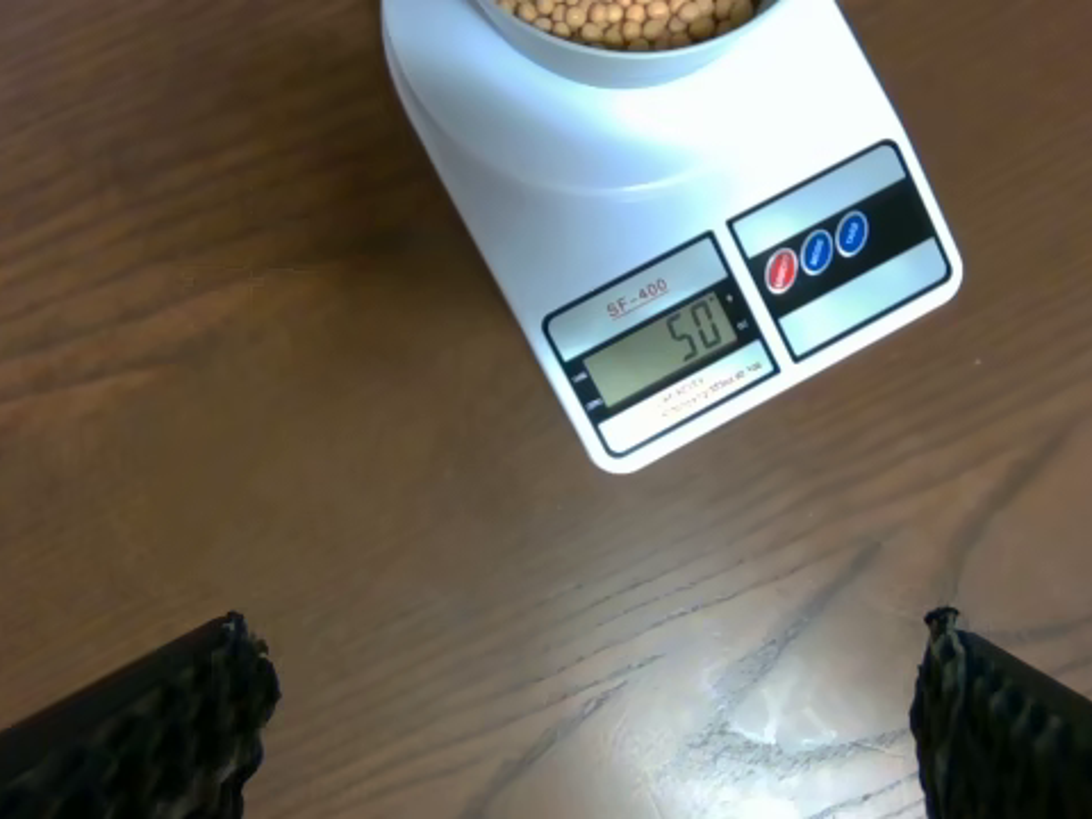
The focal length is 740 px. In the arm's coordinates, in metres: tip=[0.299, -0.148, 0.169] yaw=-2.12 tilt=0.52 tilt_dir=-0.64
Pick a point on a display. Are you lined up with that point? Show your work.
Display: at (688, 333)
Where the gripper would land: (570, 535)
Error right in the picture ≈ 0.039 m
Error up in the picture ≈ 0.072 m
Picture right, in the arm's axes = (cos(yaw), sin(yaw)) = (cos(-2.12), sin(-2.12)) = (-0.522, -0.853)
Picture up, in the arm's axes = (-sin(yaw), cos(yaw)) = (0.853, -0.522)
Move = error right × picture right + error up × picture up = 0.039 × (-0.522, -0.853) + 0.072 × (0.853, -0.522) = (0.041, -0.071) m
Goal = tip + move = (0.299, -0.148) + (0.041, -0.071) = (0.340, -0.219) m
Distance to move = √(0.041² + (-0.071)²) = 0.082 m
Lined up (within 0.02 m)? 0.082 ≥ 0.02, so no
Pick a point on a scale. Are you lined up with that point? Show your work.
Scale: at (701, 214)
Where the gripper would land: (570, 535)
Error right in the picture ≈ 0.043 m
Error up in the picture ≈ 0.112 m
Picture right, in the arm's axes = (cos(yaw), sin(yaw)) = (cos(-2.12), sin(-2.12)) = (-0.522, -0.853)
Picture up, in the arm's axes = (-sin(yaw), cos(yaw)) = (0.853, -0.522)
Move = error right × picture right + error up × picture up = 0.043 × (-0.522, -0.853) + 0.112 × (0.853, -0.522) = (0.073, -0.095) m
Goal = tip + move = (0.299, -0.148) + (0.073, -0.095) = (0.372, -0.243) m
Distance to move = √(0.073² + (-0.095)²) = 0.120 m
Lined up (within 0.02 m)? 0.120 ≥ 0.02, so no
